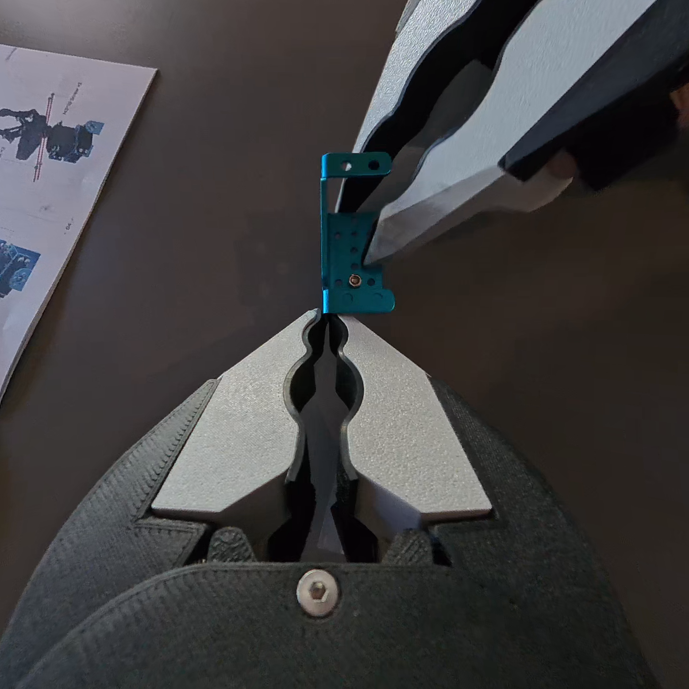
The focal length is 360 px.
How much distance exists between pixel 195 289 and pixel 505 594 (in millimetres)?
166

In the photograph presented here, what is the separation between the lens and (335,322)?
124 millimetres

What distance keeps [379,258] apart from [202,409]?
0.288 ft

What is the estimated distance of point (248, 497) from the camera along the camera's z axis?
66 millimetres

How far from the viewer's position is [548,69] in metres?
0.091

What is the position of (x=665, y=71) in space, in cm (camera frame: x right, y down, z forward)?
(6.6, -5.6, 7.7)

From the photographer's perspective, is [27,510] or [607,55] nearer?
[607,55]

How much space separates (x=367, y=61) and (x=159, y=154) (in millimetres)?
121

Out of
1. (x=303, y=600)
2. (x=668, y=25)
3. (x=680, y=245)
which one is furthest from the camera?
(x=680, y=245)

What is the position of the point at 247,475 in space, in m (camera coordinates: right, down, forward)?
(-0.020, 0.026, 0.070)

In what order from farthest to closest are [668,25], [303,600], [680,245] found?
[680,245]
[668,25]
[303,600]

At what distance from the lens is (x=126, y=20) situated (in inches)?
8.33

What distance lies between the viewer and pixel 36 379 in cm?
17.0

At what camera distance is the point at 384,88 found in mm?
130

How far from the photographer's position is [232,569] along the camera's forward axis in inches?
2.04

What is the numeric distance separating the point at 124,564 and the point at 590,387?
160mm

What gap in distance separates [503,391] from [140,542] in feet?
0.438

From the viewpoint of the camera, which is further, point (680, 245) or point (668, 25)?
point (680, 245)

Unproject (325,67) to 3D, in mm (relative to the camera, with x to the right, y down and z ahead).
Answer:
(-12, -148, 189)

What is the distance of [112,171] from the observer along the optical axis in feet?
0.624

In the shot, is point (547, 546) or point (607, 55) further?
point (607, 55)

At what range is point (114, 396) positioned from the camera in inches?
6.46

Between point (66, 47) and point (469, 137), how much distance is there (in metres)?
0.266
